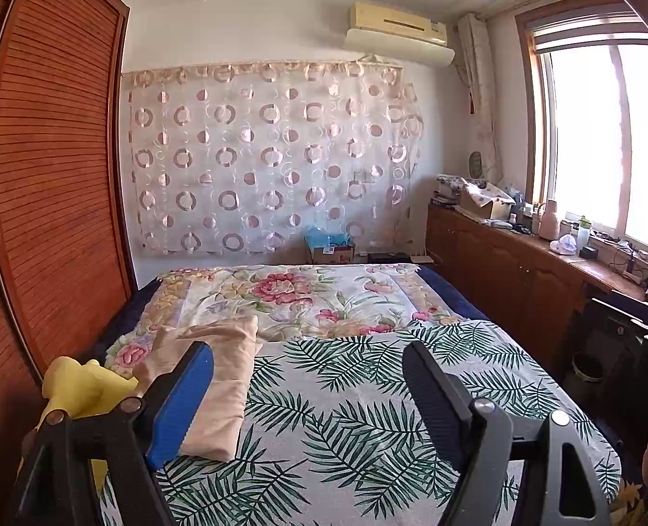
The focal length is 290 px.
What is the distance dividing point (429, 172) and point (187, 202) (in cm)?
186.9

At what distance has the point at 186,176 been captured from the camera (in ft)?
6.076

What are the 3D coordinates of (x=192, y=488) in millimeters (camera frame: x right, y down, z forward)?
(-138, 243, 222)

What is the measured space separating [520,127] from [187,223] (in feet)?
8.277

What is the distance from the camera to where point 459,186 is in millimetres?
1877

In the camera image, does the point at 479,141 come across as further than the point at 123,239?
Yes

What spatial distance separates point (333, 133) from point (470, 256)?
1270mm

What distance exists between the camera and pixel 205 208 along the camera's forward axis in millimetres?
1958

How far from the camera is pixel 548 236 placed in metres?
1.328

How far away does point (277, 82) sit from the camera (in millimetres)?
1760

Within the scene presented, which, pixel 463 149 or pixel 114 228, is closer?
pixel 114 228

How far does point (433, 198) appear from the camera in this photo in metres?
2.236

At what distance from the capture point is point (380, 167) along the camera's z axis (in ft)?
6.856

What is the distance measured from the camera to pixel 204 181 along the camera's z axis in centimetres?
189.4

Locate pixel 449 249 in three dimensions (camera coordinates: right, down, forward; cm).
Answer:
(93.1, -10.4, 203.4)

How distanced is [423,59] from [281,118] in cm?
124.8

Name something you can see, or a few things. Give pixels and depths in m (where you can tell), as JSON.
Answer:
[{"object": "patterned curtain", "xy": [267, 165], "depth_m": 1.949}, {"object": "low wooden cabinet", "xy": [528, 275], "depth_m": 1.284}, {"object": "wooden louvred wardrobe", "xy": [30, 213]}, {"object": "leaf-print sheet", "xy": [361, 426], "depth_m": 0.330}, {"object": "floral quilt", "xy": [304, 294], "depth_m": 1.263}, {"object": "beige garment", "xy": [214, 379]}]
